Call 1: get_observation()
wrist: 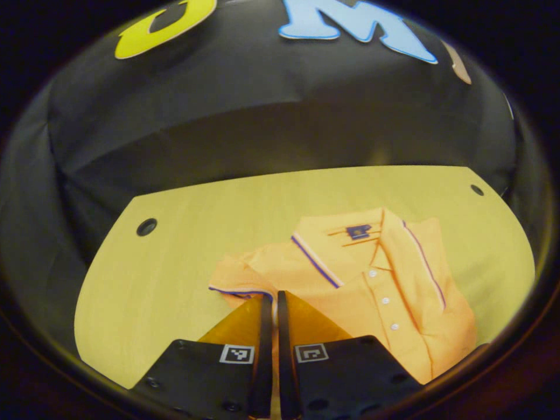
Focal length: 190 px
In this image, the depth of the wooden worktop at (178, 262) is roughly 25.8 cm.
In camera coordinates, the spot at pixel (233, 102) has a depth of 32.8 cm.
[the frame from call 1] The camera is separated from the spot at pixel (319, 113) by 34.4 cm.
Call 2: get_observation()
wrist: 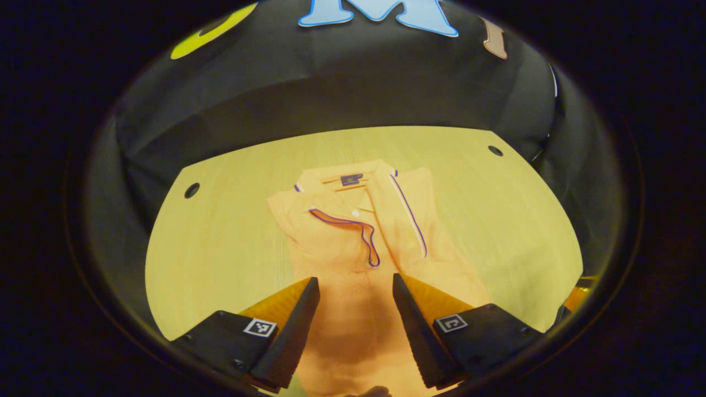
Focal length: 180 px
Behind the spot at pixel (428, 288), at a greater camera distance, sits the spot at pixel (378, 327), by 4.2 cm.
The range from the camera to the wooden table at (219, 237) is 25.1 cm.
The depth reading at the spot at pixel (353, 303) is 17.6 cm.
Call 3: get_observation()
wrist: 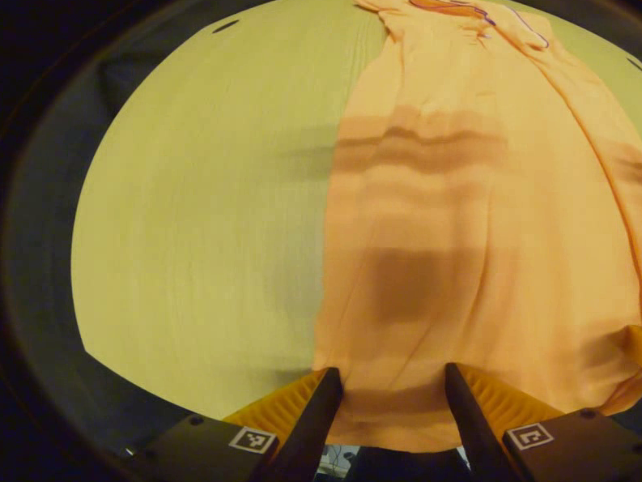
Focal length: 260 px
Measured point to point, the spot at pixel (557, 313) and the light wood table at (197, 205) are 25.0 cm apart.
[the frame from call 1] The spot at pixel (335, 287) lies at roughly 20.5 cm from the camera.
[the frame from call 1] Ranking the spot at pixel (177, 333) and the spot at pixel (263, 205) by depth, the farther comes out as the spot at pixel (263, 205).
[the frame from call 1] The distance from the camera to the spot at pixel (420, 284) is 16.1 cm.
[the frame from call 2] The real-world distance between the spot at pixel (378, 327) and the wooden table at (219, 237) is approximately 30.5 cm.
